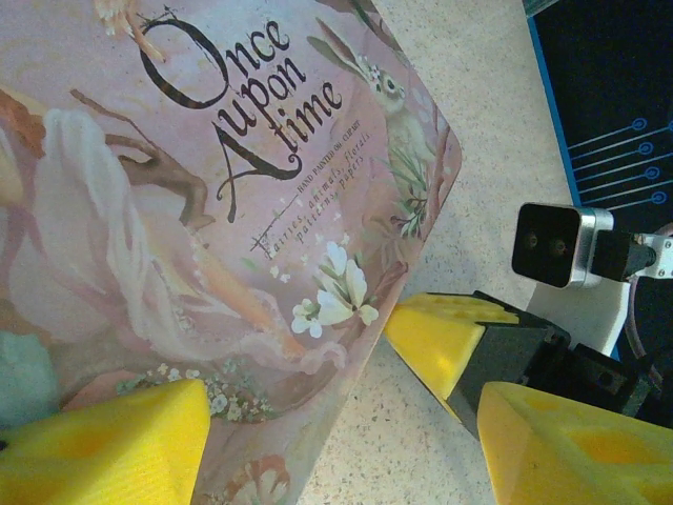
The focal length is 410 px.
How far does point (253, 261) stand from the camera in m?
0.122

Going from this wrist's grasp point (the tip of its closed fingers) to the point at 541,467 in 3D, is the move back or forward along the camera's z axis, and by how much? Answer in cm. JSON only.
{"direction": "back", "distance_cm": 2.7}

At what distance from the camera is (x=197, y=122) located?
0.117 m

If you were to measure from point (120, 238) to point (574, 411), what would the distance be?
103mm

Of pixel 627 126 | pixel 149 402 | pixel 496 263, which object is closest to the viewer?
pixel 149 402

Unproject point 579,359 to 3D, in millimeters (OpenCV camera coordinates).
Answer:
(114, 50, 189)

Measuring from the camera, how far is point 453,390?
0.562 feet

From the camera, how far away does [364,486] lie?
240 millimetres

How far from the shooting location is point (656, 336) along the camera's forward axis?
1.952 feet

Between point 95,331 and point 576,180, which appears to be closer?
point 95,331

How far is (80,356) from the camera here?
0.287ft

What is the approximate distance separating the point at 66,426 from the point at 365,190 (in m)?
0.120

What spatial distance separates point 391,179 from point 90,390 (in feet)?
0.422

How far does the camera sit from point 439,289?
1.079 feet

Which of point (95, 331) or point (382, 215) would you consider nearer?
point (95, 331)

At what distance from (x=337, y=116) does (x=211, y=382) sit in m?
0.105

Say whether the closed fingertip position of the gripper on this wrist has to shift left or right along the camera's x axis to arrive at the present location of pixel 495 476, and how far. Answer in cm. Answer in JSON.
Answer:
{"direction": "right", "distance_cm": 3.2}

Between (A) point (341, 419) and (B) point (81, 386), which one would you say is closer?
(B) point (81, 386)

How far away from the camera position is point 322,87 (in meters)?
0.154

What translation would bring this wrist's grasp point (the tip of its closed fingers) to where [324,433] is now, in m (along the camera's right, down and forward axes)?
(-0.005, 0.022, 0.033)

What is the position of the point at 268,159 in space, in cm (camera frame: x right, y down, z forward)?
(-2.2, -3.0, 13.2)

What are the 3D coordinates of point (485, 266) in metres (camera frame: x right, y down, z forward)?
(0.140, 0.014, 0.386)

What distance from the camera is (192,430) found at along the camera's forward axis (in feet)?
0.280

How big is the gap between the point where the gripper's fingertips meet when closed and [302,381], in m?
0.033

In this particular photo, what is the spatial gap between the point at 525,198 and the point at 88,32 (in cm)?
47.7

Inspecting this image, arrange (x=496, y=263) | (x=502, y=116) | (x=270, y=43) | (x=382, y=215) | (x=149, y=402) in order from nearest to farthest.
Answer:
(x=149, y=402), (x=270, y=43), (x=382, y=215), (x=496, y=263), (x=502, y=116)

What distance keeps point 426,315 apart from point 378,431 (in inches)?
4.55
